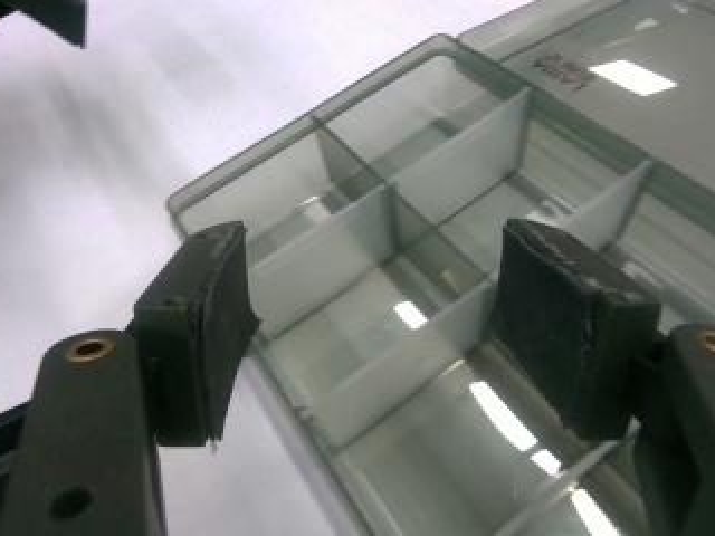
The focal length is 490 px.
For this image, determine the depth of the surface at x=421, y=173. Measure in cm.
From the viewpoint of this photo, the surface at x=421, y=173 is 16.6 centimetres away.

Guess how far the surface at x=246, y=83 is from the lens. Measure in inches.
The estimated depth of the surface at x=246, y=83 from the camera is 10.6 inches.

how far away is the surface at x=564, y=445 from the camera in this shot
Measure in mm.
From the viewpoint of this photo, the surface at x=564, y=445 is 148 millimetres away.

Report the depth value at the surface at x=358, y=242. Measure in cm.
The z-distance from the camera to the surface at x=358, y=242 is 17.2 centimetres.

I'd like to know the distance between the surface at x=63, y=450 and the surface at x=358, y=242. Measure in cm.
The distance separating the surface at x=63, y=450 and the surface at x=358, y=242 is roughly 12.9 centimetres.

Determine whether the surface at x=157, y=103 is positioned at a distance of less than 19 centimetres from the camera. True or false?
False.

